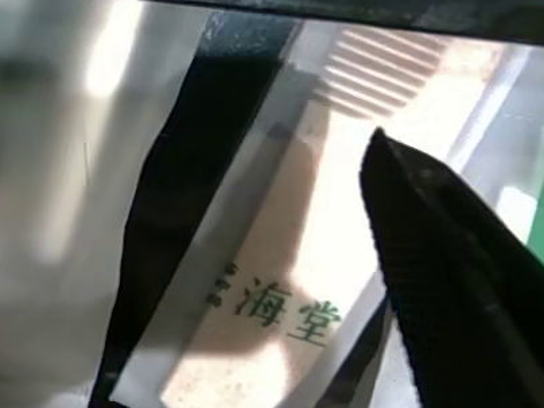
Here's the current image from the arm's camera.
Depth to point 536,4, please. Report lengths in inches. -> approx. 4.2 in
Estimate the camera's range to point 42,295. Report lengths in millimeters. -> approx. 151 mm
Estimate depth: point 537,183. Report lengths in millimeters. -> approx. 170 mm
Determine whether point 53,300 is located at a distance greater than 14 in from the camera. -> no
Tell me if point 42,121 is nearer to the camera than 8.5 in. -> yes
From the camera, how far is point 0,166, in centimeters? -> approx. 13.9 cm
